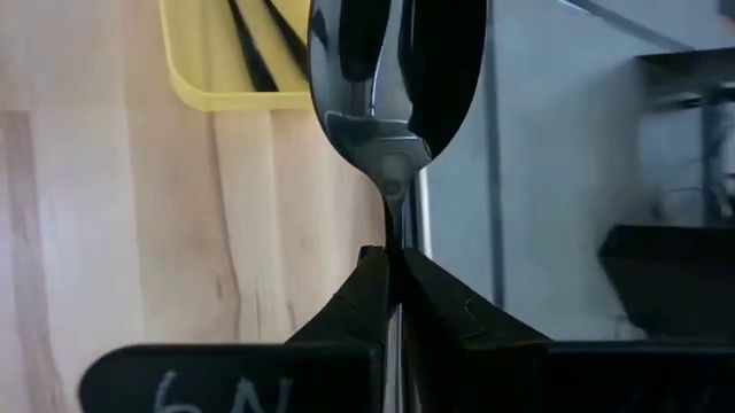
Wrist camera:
Now determine: the dark glossy spoon at pixel (392, 82) or pixel (701, 122), which is farther from the camera?
Pixel (701, 122)
Now determine: the handle at pixel (393, 235) or pixel (696, 283), which is farther from the camera?
Pixel (696, 283)
Now determine: pixel (573, 273) or the yellow bin at pixel (230, 51), which is farther from the camera?
Pixel (573, 273)
Now determine: pixel (209, 280) or pixel (654, 295), which is farther from the camera?
Pixel (654, 295)
